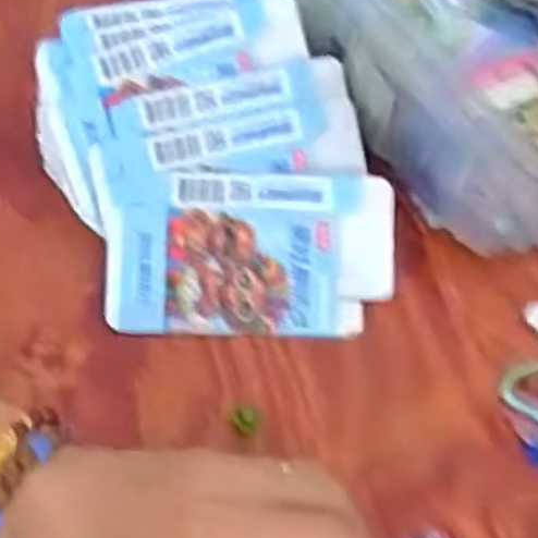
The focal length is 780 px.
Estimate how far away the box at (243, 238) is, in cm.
41.1
